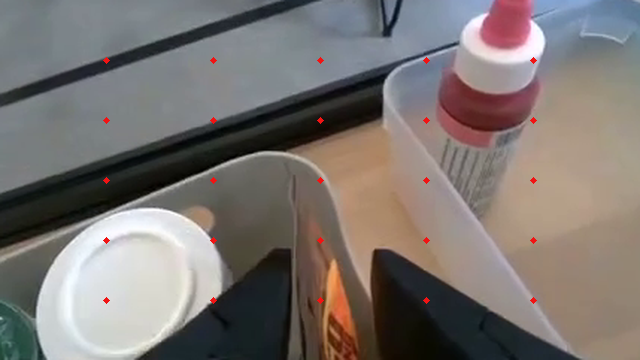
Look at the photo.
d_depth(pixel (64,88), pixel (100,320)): 145 centimeters
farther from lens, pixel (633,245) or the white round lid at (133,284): pixel (633,245)
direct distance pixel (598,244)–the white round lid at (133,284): 21 centimeters
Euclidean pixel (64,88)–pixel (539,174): 165 centimeters
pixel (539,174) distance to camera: 25 centimeters
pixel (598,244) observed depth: 23 centimeters
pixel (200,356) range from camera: 6 centimeters
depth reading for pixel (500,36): 16 centimeters
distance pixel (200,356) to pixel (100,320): 6 centimeters
